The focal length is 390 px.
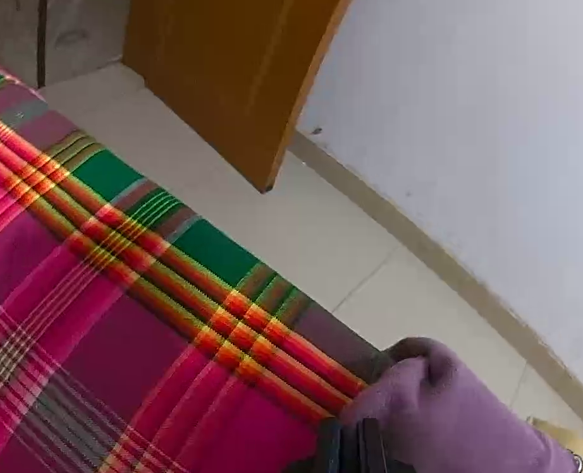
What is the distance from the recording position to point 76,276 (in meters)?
0.16

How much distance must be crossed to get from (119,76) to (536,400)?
2035mm

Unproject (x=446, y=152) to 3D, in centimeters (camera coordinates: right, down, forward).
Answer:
(41.9, -25.1, 101.8)

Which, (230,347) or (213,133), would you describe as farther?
(213,133)

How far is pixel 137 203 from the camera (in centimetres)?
19.0

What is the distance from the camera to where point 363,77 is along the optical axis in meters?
1.09

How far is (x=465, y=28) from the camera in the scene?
821 mm

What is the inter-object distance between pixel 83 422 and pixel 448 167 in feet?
3.56

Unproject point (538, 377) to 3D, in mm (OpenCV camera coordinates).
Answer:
(816, 437, 1040)

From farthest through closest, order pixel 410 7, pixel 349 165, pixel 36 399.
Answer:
pixel 349 165 > pixel 410 7 > pixel 36 399

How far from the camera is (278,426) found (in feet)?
0.45

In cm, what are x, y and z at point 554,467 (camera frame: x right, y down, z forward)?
(12.5, 10.5, 13.0)

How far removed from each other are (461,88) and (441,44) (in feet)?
0.43

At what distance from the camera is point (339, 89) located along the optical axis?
3.820 ft

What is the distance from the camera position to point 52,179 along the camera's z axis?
18.6cm

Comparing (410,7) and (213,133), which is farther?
(213,133)

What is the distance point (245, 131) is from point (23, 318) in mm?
1095

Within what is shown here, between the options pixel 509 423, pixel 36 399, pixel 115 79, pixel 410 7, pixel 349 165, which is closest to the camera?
pixel 36 399

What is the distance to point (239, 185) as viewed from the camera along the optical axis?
122.3 centimetres

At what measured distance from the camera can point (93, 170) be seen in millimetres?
197

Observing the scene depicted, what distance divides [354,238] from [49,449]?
1128 millimetres

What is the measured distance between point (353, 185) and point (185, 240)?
3.727 feet
